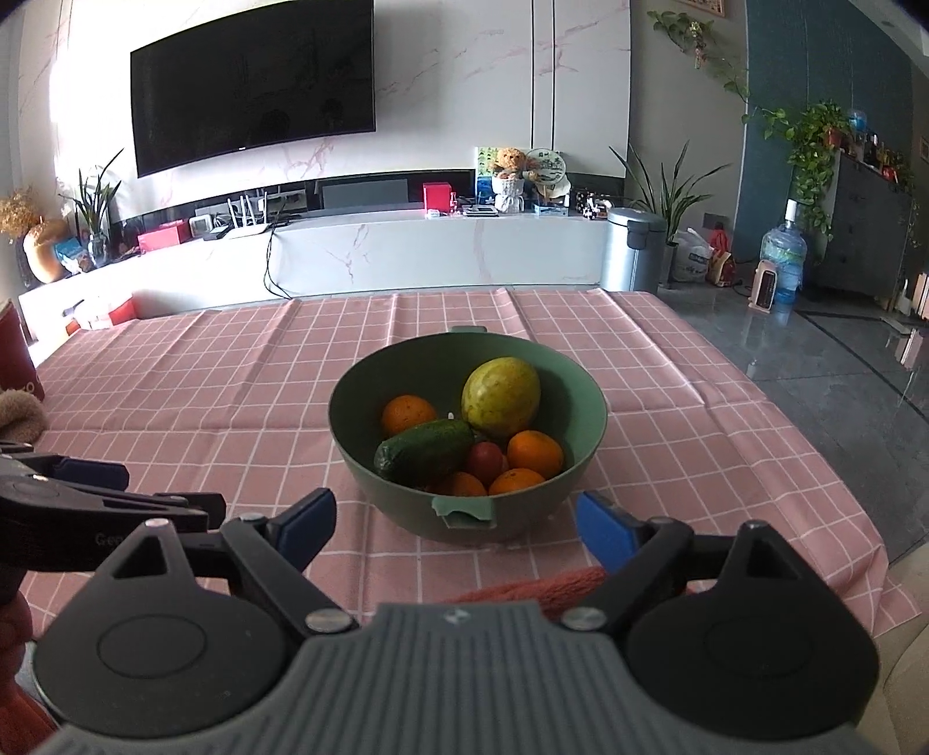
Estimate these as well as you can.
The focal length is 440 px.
camera frame: the location of the dark green cucumber at (427, 452) relative to the small red fruit at (485, 462), as left/right, up/down, forward/back distances?
0.037 m left, 0.015 m up and 0.051 m back

if the fingers only open to 0.03 m, is the yellow-green round fruit at (501, 394) narrow enough for them? Answer yes or no.
No

With respect to the camera, is the dark green cucumber moved farther or closer when it's brought to the green bowl at (430, 368)?
Farther

Camera directions only: what left/right, up/down and forward/back move takes the yellow-green round fruit at (501, 394) to the dark green cucumber at (427, 452)?
0.050 m left, 0.033 m down and 0.075 m back

